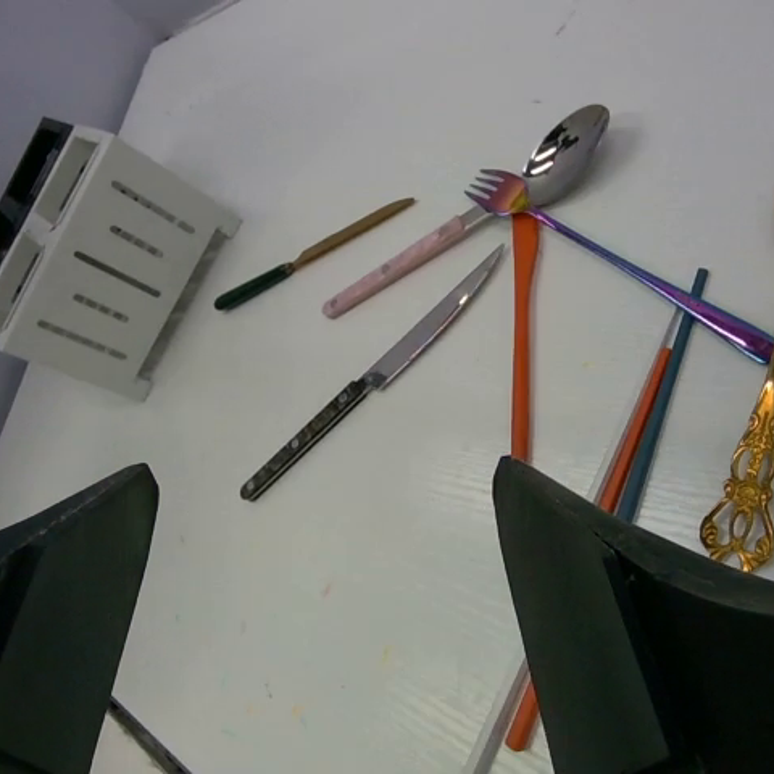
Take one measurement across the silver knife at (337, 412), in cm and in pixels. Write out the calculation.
Physical span ≈ 21.6 cm
Edge pixels: (244, 499), (491, 272)
Span in the image = sqrt((491 - 244)^2 + (499 - 272)^2) = 335 px
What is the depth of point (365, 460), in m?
0.38
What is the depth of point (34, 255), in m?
0.55
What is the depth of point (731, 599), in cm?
6.8
